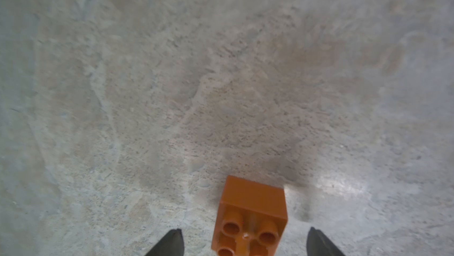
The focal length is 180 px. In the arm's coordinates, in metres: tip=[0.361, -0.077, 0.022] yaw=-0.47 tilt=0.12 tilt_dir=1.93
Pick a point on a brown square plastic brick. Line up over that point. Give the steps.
Brown square plastic brick: at (253, 208)
Where the gripper would land: (246, 236)
Error right in the picture: about 0.004 m
Error up in the picture: about 0.025 m
Picture right, in the arm's axes = (cos(yaw), sin(yaw)) = (cos(-0.47), sin(-0.47)) = (0.892, -0.453)
Picture up, in the arm's axes = (-sin(yaw), cos(yaw)) = (0.453, 0.892)
Move = error right * picture right + error up * picture up = 0.004 * (0.892, -0.453) + 0.025 * (0.453, 0.892) = (0.015, 0.020) m
Goal = tip + move = (0.361, -0.077) + (0.015, 0.020) = (0.376, -0.057) m
Length of the move = sqrt(0.015^2 + 0.020^2) = 0.025 m
Lined up before moving (within 0.02 m)? 0.025 >= 0.02, so no
